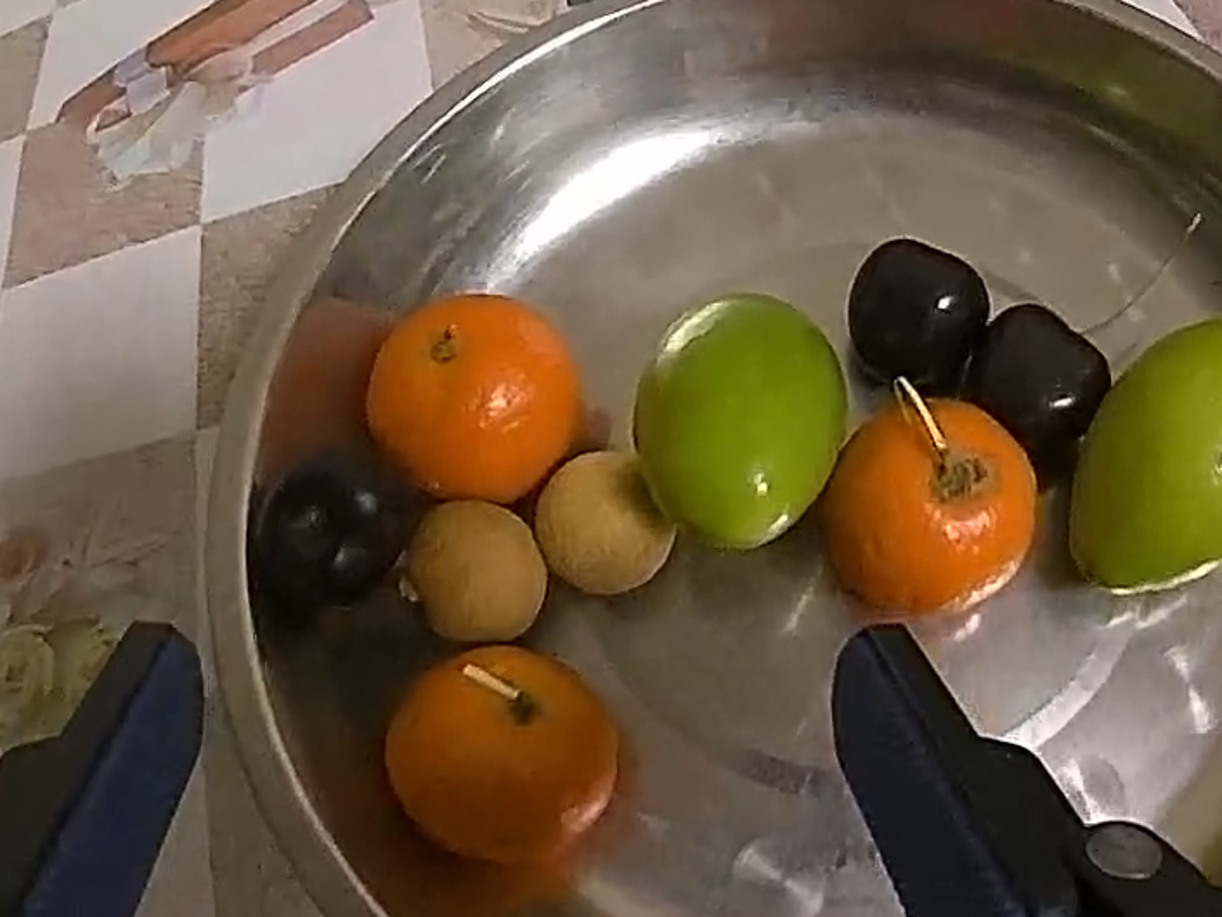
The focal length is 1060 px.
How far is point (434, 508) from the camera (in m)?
0.195
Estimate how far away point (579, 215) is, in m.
0.238
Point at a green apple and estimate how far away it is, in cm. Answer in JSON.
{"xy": [741, 411], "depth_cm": 16.5}
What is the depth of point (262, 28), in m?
0.307
